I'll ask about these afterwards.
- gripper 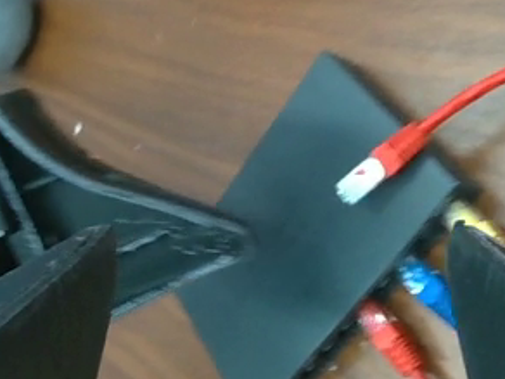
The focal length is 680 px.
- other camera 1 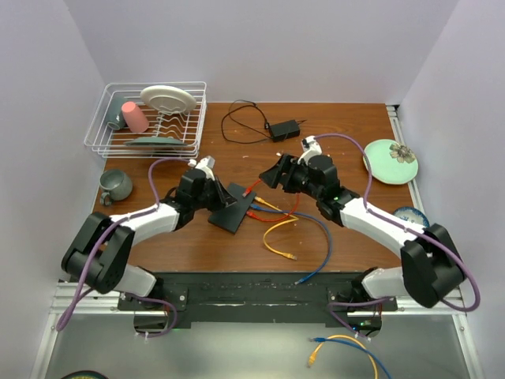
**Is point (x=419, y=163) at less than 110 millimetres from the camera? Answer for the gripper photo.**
nope

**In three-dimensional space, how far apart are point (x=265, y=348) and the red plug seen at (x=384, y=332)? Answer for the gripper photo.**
roughly 64 millimetres

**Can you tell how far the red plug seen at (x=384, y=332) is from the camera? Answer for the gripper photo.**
roughly 295 millimetres

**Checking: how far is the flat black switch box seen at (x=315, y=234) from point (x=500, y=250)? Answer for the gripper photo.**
roughly 196 millimetres

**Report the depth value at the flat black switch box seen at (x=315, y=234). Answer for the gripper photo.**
roughly 317 millimetres

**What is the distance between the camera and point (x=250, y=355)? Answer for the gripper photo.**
roughly 338 millimetres

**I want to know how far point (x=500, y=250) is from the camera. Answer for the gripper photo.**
roughly 122 millimetres

